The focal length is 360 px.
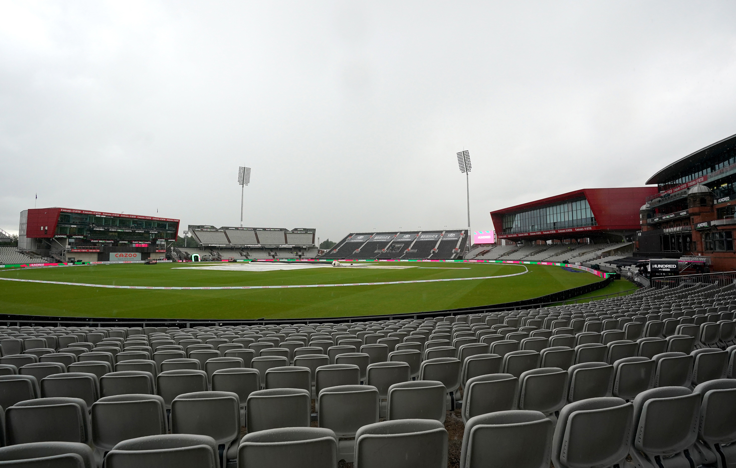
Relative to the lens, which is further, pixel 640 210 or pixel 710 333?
pixel 640 210

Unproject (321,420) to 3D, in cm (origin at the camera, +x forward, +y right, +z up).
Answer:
(315, -42, -165)

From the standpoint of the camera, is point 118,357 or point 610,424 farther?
point 118,357

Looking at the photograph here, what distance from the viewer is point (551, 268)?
53844 millimetres

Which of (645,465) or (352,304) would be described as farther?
(352,304)

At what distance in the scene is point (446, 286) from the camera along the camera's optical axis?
30453mm

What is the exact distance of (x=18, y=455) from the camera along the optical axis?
6.55 feet

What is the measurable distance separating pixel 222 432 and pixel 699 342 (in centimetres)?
874

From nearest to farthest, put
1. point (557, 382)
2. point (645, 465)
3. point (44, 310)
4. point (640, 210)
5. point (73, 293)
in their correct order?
point (645, 465) → point (557, 382) → point (44, 310) → point (73, 293) → point (640, 210)

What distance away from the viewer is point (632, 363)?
151 inches

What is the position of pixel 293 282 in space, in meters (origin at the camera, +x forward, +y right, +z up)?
(35.44, -7.38, -4.82)

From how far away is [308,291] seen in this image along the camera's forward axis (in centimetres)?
2842

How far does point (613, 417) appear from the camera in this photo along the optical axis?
8.32 ft

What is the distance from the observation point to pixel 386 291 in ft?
91.8

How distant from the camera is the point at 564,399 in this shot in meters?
3.77

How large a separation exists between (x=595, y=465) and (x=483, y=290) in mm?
25926

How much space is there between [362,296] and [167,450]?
23720 mm

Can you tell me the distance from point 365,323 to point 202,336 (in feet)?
19.5

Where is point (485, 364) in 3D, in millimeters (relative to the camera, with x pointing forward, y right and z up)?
(4594, 1516, -1691)

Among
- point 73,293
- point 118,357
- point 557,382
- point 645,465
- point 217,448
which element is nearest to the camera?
point 217,448

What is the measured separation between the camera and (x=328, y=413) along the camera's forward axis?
3.16 metres

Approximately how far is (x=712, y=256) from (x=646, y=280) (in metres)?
15.2

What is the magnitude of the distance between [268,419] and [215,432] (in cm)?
49
